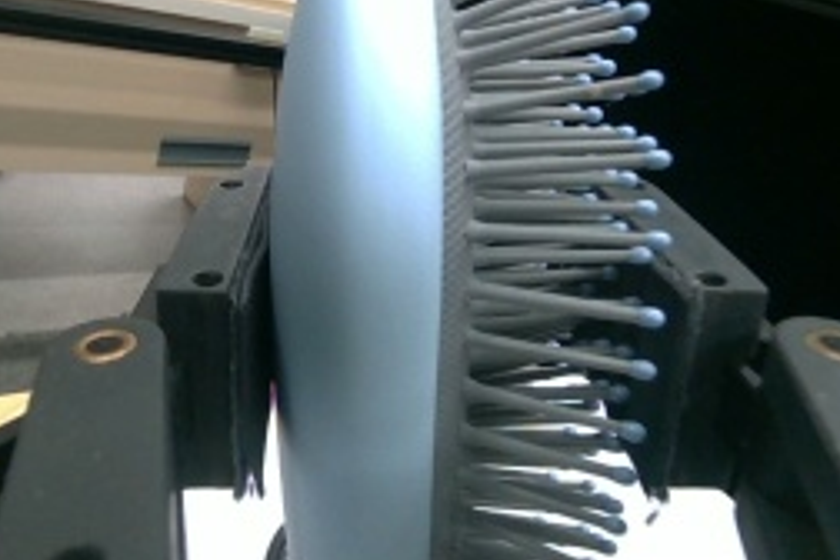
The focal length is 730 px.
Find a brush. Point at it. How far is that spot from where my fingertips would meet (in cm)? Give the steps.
Where the fingertips would meet: at (413, 228), depth ≈ 11.4 cm
Brush: at (455, 238), depth ≈ 7.5 cm
Forward = object depth - fingertip depth = 7.5 - 11.4 = -3.9 cm
Right of the fingertips ≈ 0.1 cm
Down from the fingertips ≈ -0.1 cm
Distance = √(forward² + right² + down²) = √((-3.9)² + 0.1² + (-0.1)²) = 3.9 cm
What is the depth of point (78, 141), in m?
1.426
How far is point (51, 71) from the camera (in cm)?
132.7
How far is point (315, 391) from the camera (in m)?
0.073
